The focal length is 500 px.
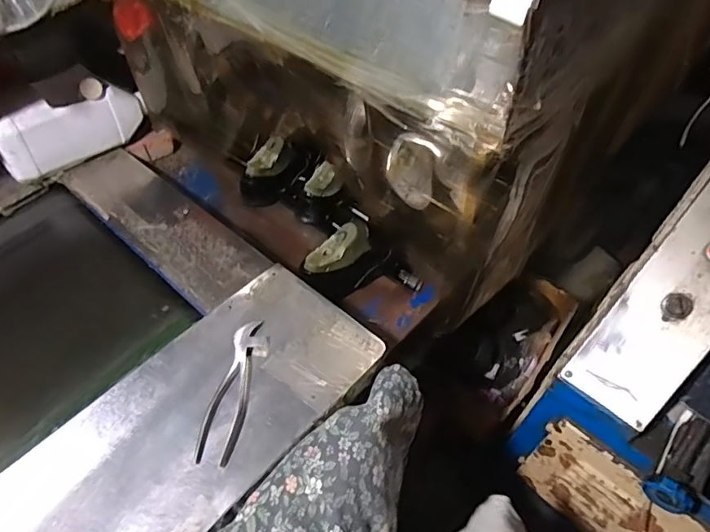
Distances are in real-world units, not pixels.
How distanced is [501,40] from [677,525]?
0.785m

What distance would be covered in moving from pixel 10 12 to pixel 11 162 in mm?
254

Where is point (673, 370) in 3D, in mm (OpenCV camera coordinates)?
(441, 146, 723)

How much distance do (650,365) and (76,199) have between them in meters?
0.993

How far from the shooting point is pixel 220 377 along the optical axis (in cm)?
63.1

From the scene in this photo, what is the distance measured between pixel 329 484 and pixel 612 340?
19.26 inches

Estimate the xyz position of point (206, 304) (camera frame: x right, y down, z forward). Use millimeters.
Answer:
(-218, 56, 707)

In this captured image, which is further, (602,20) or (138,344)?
(138,344)

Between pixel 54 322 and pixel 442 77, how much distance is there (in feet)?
2.183

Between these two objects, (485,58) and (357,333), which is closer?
(485,58)

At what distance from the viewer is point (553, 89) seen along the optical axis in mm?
505

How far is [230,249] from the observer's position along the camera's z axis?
79.2cm

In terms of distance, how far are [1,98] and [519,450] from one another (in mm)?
1226

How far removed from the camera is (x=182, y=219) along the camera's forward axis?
84.5 centimetres

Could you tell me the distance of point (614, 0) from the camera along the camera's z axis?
0.503 m

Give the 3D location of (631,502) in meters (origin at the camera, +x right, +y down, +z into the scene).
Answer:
(0.432, 0.372, 0.816)

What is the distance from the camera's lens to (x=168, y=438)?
58.5 cm

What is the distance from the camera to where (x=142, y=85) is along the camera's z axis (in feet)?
3.076

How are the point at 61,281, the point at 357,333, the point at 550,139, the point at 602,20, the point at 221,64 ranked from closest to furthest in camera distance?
the point at 602,20 < the point at 550,139 < the point at 357,333 < the point at 61,281 < the point at 221,64

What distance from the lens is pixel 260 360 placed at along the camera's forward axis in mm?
653

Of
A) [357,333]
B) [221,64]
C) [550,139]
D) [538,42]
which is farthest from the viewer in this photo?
[221,64]

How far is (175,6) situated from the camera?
726mm

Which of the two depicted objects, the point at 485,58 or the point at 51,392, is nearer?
the point at 485,58
